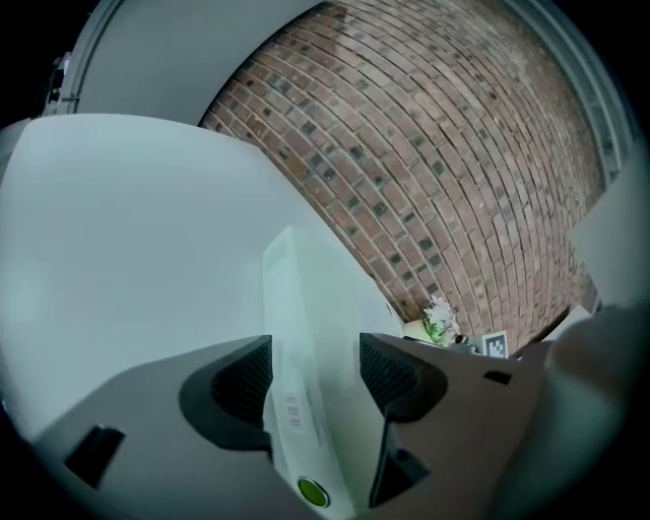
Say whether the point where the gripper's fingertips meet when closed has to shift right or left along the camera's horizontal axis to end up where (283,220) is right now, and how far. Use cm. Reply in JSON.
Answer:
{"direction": "left", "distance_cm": 9.1}

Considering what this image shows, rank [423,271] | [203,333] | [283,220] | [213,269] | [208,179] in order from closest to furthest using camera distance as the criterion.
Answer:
[203,333] → [213,269] → [208,179] → [283,220] → [423,271]

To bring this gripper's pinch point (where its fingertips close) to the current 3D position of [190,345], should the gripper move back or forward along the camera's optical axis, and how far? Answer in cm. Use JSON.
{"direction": "back", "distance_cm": 1.8}

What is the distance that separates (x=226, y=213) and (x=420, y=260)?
0.582m

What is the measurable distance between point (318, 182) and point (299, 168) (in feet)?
0.280

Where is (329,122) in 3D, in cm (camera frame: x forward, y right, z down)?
(39.6, 2.0, -44.6)

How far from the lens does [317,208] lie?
0.516 metres

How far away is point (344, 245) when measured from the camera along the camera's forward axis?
544mm

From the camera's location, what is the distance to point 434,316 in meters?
0.416

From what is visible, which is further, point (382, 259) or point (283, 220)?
point (382, 259)

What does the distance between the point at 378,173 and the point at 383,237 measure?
0.691ft

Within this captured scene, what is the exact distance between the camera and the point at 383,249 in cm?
51.7

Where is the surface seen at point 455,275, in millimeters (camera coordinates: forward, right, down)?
(483, 510, 60)

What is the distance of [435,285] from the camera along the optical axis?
0.518 meters

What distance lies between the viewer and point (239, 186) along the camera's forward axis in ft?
0.848

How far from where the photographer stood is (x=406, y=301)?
0.570 m

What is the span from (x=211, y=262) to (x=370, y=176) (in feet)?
1.576

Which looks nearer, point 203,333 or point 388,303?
point 203,333

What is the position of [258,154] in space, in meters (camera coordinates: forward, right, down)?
(0.420, -0.211, -0.344)

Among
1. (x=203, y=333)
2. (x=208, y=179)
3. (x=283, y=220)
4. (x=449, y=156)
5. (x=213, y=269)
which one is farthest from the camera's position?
(x=449, y=156)

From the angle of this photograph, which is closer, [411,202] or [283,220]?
[283,220]

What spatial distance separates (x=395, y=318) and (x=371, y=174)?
1.659ft

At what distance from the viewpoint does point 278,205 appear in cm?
33.1

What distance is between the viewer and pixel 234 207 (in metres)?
0.218

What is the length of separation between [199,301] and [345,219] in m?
0.470

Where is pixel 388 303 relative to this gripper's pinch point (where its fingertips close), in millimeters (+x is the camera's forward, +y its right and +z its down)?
(432, 238, 109)

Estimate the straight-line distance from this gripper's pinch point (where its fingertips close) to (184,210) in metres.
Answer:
0.214
